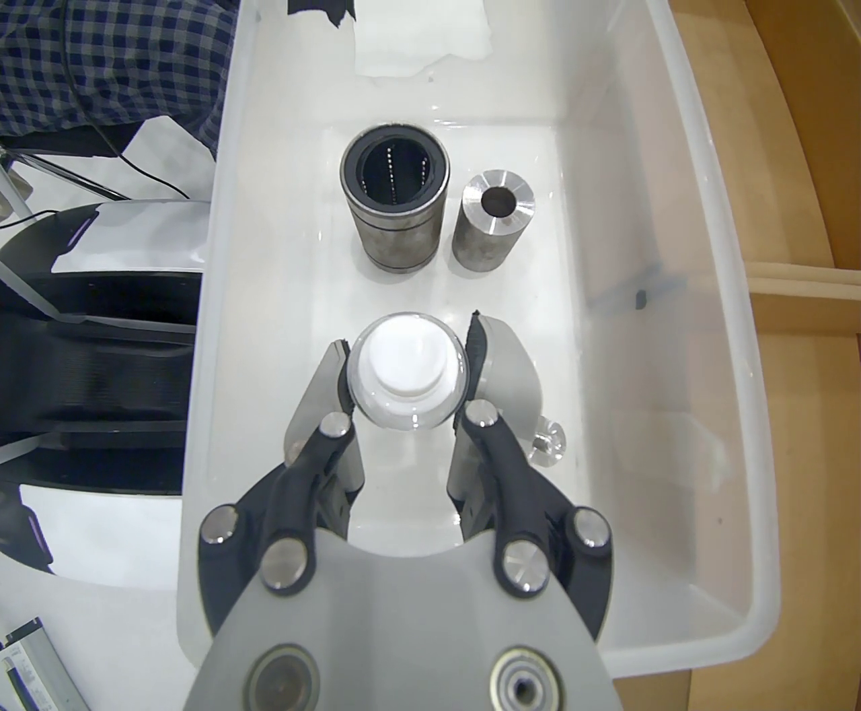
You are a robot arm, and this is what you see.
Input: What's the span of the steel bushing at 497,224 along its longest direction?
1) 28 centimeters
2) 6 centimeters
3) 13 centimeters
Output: 2
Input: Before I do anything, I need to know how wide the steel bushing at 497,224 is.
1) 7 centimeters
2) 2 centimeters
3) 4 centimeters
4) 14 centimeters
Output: 3
